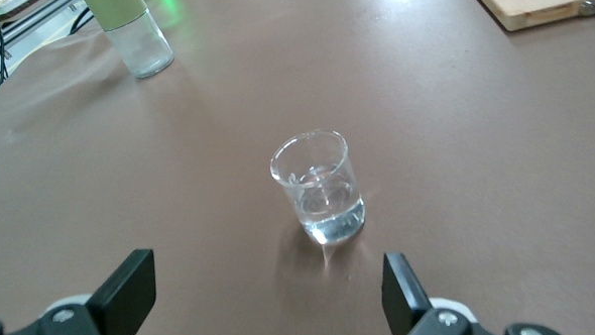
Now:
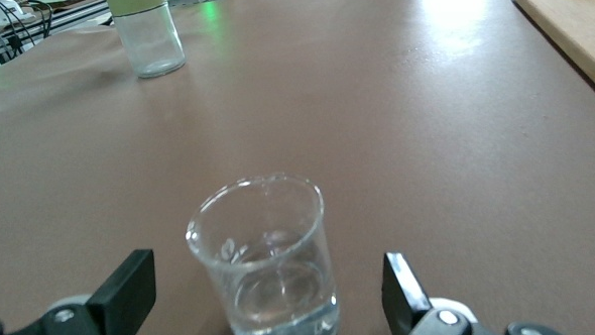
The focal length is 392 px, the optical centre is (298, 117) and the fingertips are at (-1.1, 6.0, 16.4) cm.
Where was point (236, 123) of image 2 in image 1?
[241, 101]
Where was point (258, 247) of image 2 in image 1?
[309, 176]
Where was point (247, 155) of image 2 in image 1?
[257, 129]
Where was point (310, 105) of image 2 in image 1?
[295, 74]
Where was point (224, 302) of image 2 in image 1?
[295, 207]
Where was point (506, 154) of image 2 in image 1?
[443, 83]
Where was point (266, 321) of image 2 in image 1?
[322, 214]
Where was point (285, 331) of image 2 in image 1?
[332, 222]
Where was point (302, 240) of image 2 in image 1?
[336, 168]
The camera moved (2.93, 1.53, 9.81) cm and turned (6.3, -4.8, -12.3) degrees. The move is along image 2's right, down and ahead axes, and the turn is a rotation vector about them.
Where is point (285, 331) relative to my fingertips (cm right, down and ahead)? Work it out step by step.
Same point in image 1: (332, 222)
Lens distortion: small
With the camera's turn undone = (332, 222) rotated by (-6.3, 4.8, 12.3) degrees = (338, 279)
Shift in x = 338 - 285 = 53 px
Pixels from centre = 338 - 298 = 40 px
Depth = (focal length * move right - pixels from centre * move ahead) / shift = (392 * 2.93 - 40 * 9.81) / 53 = (1148.56 - 392.4) / 53 = 756.16 / 53 = 14.3 cm
Right of the camera = (x - centre x) * depth / focal length = (285 - 298) * 14.3 / 392 = -0.5 cm
Down from the camera = (y - centre y) * depth / focal length = (331 - 117) * 14.3 / 392 = 7.8 cm
From the fingertips = (right, down, depth) - fingertips = (-0.5, 7.8, 14.3) - (-1.1, 6.0, 16.4) = (0.6, 1.8, -2.1) cm
Between the fingers? maybe
